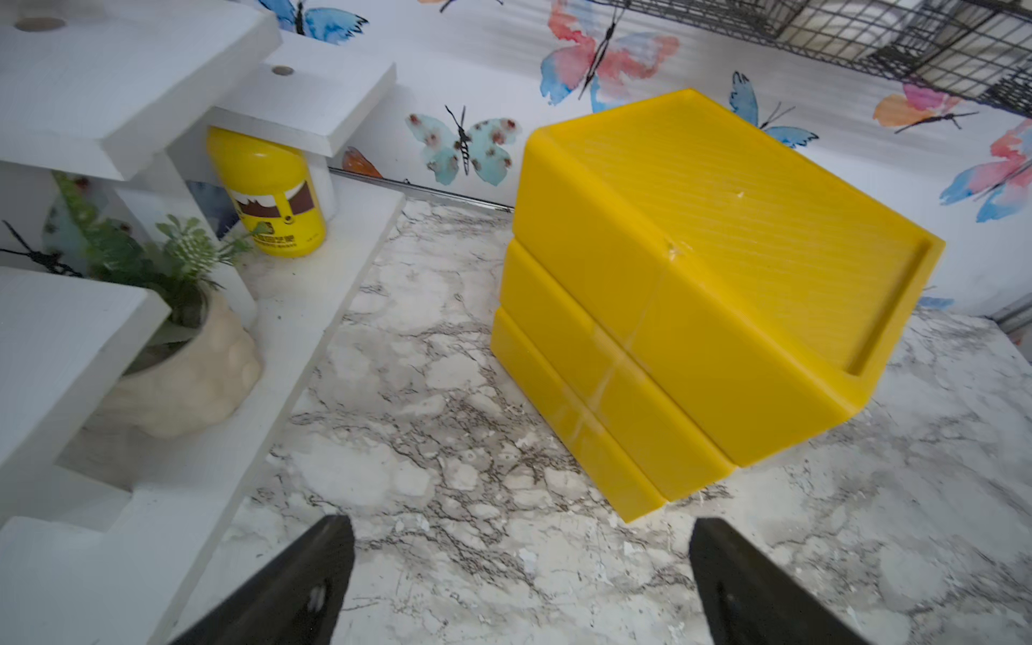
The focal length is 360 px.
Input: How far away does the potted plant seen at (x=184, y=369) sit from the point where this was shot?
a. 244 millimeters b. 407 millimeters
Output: a.
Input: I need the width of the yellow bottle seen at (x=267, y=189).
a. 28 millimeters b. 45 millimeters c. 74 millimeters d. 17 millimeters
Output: c.
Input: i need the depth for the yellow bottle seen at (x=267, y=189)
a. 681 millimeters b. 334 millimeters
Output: b.
